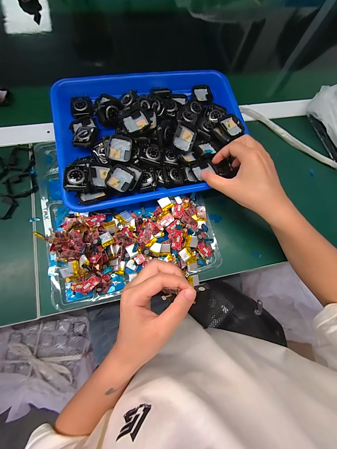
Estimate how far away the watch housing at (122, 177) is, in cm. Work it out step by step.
Edges: (109, 172), (131, 184)
Physical span ≈ 4.0 cm
Apparent span = √((131 - 109)² + (184 - 172)²) = 25 px
Focal length ≈ 190 px
Distance = focal length × physical span / apparent span = 190 × 4.0 / 25 = 30.4 cm
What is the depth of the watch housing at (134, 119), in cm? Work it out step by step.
Edges: (123, 128), (148, 117)
Physical span ≈ 4.3 cm
Apparent span = √((148 - 123)² + (128 - 117)²) = 27 px
Distance = focal length × physical span / apparent span = 190 × 4.3 / 27 = 30.3 cm
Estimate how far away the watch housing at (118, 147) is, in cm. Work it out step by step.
Edges: (104, 148), (132, 148)
Physical span ≈ 4.4 cm
Apparent span = 132 - 104 = 28 px
Distance = focal length × physical span / apparent span = 190 × 4.4 / 28 = 29.9 cm
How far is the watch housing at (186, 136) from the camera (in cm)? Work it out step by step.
Edges: (188, 127), (179, 150)
Physical span ≈ 4.1 cm
Apparent span = √((188 - 179)² + (150 - 127)²) = 25 px
Distance = focal length × physical span / apparent span = 190 × 4.1 / 25 = 31.2 cm
